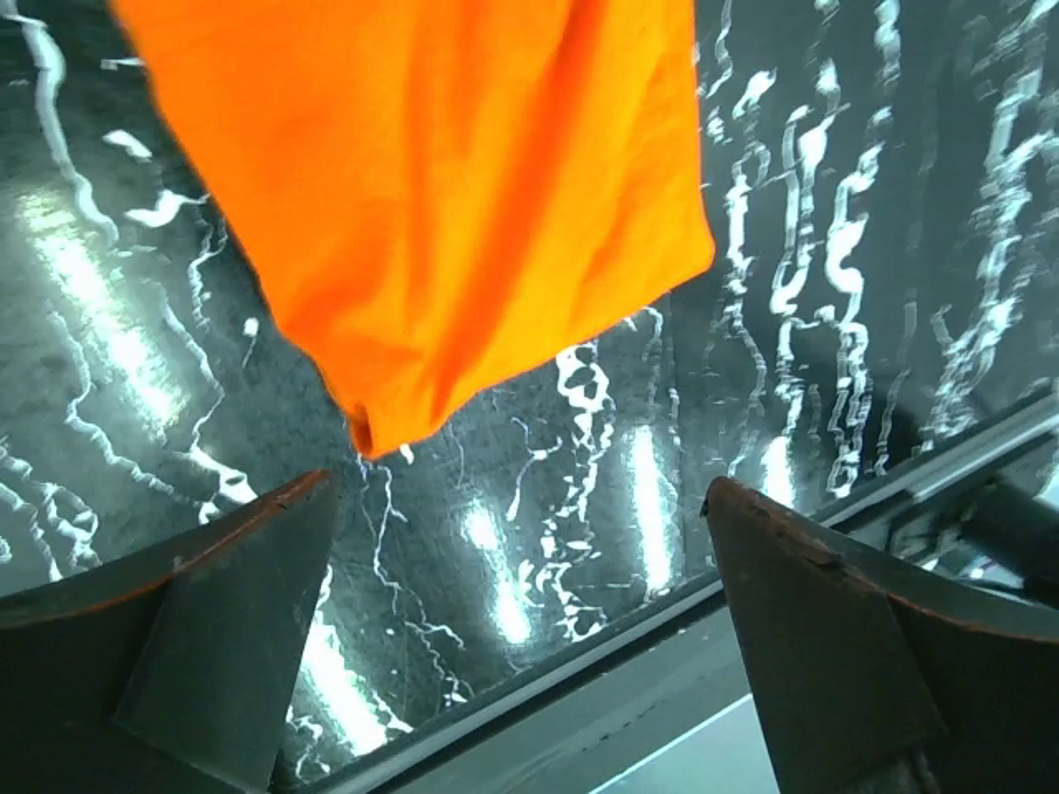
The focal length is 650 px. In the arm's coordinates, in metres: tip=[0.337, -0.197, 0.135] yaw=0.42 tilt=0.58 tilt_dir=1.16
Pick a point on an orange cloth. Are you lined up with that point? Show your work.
Orange cloth: at (454, 182)
Spot straight below the gripper: (394, 324)
Gap right in the picture: about 0.025 m
Gap up in the picture: about 0.049 m
Picture right, in the arm's axes = (cos(yaw), sin(yaw)) = (cos(0.42), sin(0.42)) = (0.913, 0.408)
Picture up, in the arm's axes = (-sin(yaw), cos(yaw)) = (-0.408, 0.913)
Move = gap right * picture right + gap up * picture up = 0.025 * (0.913, 0.408) + 0.049 * (-0.408, 0.913) = (0.003, 0.055) m
Target = tip + move = (0.337, -0.197) + (0.003, 0.055) = (0.340, -0.142) m
Length of the move = sqrt(0.003^2 + 0.055^2) = 0.055 m
Lined up (within 0.02 m)? 0.055 >= 0.02, so no
